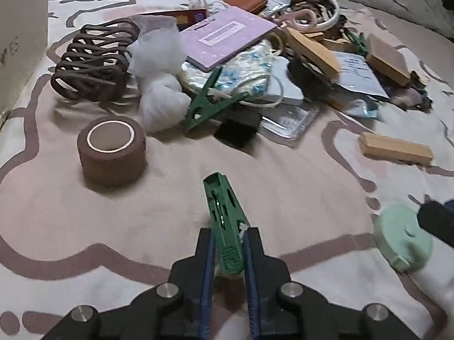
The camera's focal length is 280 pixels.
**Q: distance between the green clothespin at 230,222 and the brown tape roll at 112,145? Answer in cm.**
The distance is about 8.4 cm.

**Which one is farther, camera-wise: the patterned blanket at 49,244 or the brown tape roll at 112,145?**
My answer is the brown tape roll.

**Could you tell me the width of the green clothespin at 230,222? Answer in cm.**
Looks like 1.7 cm.

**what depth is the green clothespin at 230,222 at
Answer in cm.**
12.3 cm, roughly.

